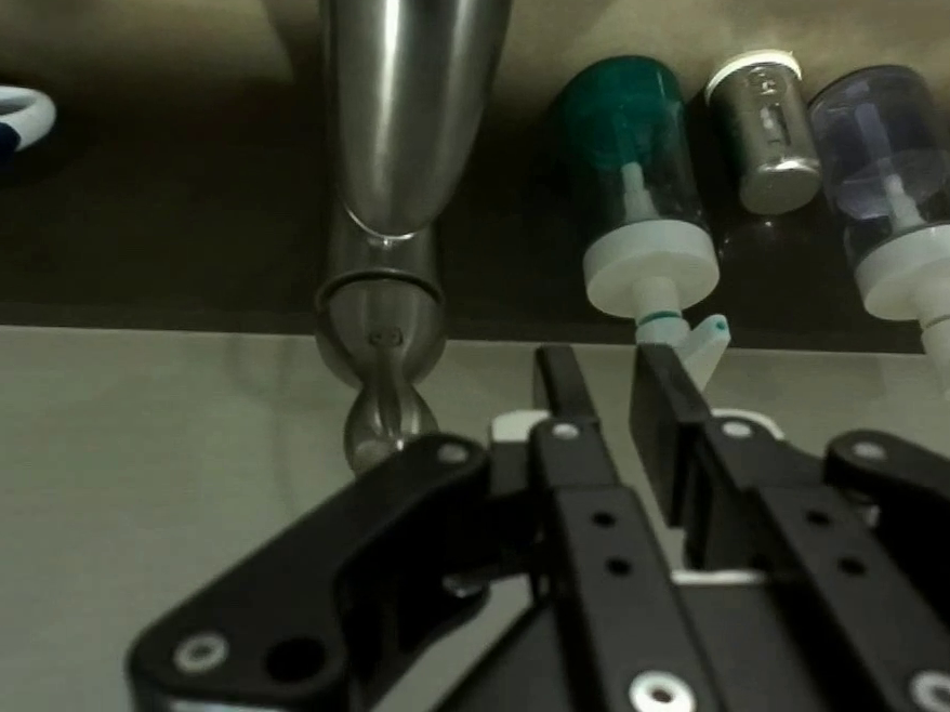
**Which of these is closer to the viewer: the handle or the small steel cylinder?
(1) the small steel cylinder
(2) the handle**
2

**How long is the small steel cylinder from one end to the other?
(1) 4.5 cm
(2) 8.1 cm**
2

